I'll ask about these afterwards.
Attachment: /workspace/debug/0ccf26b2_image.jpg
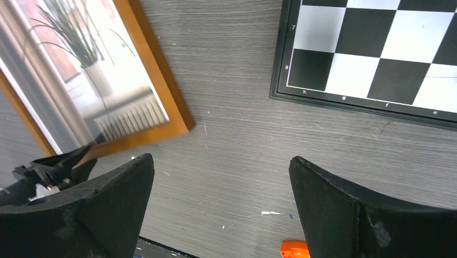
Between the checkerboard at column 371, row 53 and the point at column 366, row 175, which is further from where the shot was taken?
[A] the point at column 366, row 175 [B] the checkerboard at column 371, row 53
[A] the point at column 366, row 175

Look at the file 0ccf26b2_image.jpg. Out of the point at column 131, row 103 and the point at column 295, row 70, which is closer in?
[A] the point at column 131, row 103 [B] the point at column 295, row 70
[B] the point at column 295, row 70

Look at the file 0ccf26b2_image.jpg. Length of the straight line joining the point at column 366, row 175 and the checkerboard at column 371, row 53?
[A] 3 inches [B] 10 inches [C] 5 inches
[C] 5 inches

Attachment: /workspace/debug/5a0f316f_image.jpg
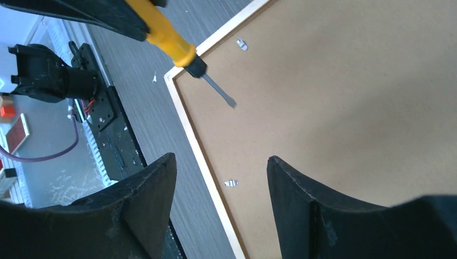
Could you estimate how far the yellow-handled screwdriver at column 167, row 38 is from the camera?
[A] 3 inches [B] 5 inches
[B] 5 inches

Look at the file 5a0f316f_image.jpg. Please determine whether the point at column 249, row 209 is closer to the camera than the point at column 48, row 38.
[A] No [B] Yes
[B] Yes

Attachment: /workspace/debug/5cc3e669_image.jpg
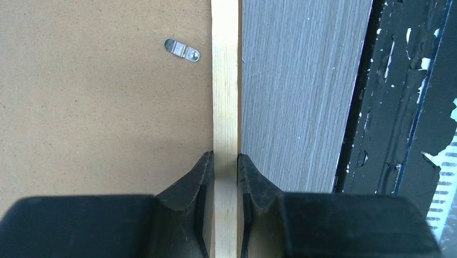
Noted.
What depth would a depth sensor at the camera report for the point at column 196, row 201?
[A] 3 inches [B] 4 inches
[A] 3 inches

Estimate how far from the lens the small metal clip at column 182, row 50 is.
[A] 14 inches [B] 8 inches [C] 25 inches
[B] 8 inches

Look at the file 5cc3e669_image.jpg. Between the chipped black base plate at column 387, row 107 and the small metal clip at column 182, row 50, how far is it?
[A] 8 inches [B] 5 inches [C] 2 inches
[A] 8 inches

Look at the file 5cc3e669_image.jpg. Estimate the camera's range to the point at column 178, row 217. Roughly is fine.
2 inches.

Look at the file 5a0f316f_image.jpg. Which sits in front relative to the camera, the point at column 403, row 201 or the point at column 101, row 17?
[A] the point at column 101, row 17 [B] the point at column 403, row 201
[A] the point at column 101, row 17

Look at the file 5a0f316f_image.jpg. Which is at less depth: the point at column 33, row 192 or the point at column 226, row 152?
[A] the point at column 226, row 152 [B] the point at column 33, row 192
[A] the point at column 226, row 152

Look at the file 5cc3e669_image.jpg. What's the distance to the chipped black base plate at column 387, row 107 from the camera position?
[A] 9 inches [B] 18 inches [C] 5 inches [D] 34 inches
[A] 9 inches

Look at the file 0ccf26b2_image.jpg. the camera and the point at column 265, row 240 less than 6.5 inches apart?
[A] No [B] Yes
[A] No

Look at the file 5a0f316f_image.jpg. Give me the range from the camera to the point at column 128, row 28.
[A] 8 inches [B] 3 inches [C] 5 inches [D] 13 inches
[C] 5 inches

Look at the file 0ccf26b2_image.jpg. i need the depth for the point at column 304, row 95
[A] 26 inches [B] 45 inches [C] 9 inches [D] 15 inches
[C] 9 inches

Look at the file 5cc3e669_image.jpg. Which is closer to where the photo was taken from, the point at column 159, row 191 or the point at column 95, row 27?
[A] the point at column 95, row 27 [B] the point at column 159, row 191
[A] the point at column 95, row 27

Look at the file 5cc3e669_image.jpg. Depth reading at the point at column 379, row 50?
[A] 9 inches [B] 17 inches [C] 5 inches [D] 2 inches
[A] 9 inches

